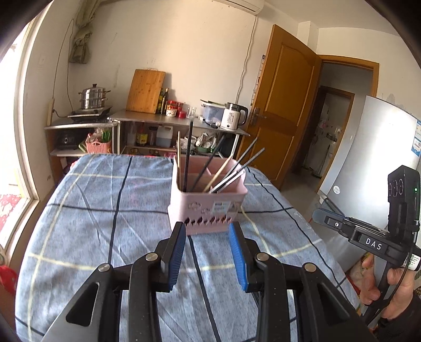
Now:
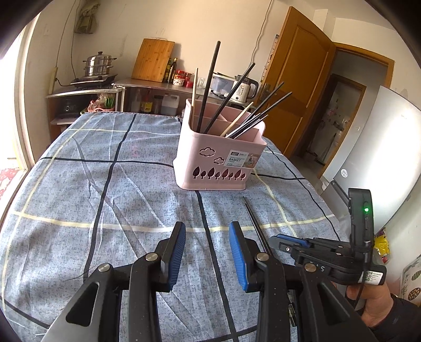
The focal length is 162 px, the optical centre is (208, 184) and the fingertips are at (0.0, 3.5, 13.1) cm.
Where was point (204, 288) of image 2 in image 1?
[196, 315]
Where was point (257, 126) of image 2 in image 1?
[239, 175]
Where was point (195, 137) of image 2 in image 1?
[182, 196]
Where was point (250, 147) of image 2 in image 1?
[232, 197]
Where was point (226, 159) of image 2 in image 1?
[212, 209]
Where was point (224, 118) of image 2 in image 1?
[209, 171]
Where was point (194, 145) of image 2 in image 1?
[182, 202]
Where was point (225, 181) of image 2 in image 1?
[213, 224]
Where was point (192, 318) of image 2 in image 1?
[187, 336]
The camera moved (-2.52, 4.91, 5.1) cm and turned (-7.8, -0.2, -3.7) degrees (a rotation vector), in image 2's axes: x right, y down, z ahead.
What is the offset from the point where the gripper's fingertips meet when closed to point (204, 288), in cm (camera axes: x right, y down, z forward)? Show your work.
Same point in image 1: (196, 315)
Lens distortion: too large to triangulate
Depth ≈ 16.5 cm
Right of the camera ≈ -0.5 cm
Down from the camera ≈ 12.6 cm
Offset = (right, down, depth) - fingertips = (-0.5, 12.6, 16.5) - (0.0, 3.5, 13.1) = (-0.5, 9.1, 3.4) cm
If I closed now, would that point be between the fingertips? no
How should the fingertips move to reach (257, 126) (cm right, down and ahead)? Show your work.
Same point in image 1: (239, 175)
Lens distortion: too large to triangulate
Depth ≈ 30.4 cm
Right of the camera ≈ 9.9 cm
Down from the camera ≈ -11.8 cm
Offset = (right, down, depth) - fingertips = (9.9, -11.8, 30.4) - (0.0, 3.5, 13.1) = (9.9, -15.3, 17.3) cm
If I closed now, would that point be between the fingertips? no
